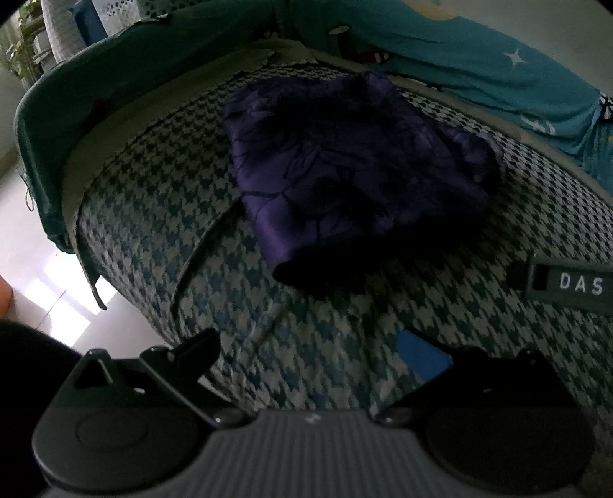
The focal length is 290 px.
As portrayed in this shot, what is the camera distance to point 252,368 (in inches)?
7.78

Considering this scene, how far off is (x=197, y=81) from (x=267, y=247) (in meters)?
0.387

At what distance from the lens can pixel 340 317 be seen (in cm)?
20.6

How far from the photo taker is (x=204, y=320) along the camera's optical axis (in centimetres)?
21.2

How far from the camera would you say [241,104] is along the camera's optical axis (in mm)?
273

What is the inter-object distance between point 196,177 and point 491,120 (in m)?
0.468

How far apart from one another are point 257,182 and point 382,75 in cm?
24.0

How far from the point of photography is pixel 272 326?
0.204 m

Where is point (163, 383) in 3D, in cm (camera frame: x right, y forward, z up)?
(-4.5, 7.2, -3.5)

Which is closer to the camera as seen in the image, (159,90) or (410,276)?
(410,276)

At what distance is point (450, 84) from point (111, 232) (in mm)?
568

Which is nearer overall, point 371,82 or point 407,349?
point 407,349

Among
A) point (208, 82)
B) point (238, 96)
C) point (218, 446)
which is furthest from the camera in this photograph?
point (208, 82)

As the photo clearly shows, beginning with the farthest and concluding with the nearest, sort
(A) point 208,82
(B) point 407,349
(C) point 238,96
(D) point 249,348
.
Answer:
(A) point 208,82 → (C) point 238,96 → (D) point 249,348 → (B) point 407,349

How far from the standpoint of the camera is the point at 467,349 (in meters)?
0.094

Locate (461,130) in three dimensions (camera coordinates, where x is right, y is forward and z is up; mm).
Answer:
(177, 280, 160)

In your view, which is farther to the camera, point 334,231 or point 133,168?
point 133,168

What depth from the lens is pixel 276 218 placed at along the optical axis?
205 millimetres

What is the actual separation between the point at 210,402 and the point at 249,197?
0.593ft

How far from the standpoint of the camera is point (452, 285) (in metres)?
0.222

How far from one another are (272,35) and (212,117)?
32.7 centimetres

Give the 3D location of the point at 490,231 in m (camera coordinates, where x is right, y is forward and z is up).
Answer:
(0.186, 0.258, 0.035)

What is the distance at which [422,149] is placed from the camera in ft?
0.884
